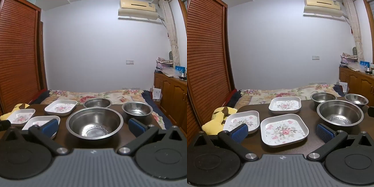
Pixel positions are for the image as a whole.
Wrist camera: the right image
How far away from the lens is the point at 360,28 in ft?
4.74

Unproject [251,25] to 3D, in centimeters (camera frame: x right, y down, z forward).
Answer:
(-65.6, -150.9, 194.0)

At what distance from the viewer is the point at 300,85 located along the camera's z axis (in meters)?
2.37

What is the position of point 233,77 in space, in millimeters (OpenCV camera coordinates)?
(-1104, -389, 2347)

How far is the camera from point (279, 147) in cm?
29.2

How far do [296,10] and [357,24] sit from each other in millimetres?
1364

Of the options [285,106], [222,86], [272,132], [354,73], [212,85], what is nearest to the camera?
[272,132]

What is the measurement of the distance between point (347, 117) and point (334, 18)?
253.8 cm

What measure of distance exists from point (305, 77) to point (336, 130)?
6.912 ft

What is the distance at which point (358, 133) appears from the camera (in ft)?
0.93

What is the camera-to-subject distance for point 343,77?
205.8 cm

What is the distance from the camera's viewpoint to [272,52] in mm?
2148

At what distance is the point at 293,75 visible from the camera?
2306mm

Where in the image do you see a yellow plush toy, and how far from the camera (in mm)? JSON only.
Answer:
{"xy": [216, 119], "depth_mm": 540}

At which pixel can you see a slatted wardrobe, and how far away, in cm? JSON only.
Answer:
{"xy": [203, 64], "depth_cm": 78.4}

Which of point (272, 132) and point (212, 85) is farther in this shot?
point (212, 85)

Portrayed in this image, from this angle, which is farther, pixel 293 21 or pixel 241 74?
pixel 241 74

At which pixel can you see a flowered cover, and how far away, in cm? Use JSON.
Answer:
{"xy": [282, 93], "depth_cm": 147.3}

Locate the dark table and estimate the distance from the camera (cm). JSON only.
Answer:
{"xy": [311, 115], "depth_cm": 43.0}

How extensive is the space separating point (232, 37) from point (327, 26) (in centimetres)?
215.4

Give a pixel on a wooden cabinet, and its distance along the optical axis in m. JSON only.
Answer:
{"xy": [369, 88], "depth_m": 1.223}

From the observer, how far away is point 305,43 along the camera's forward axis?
6.750 ft
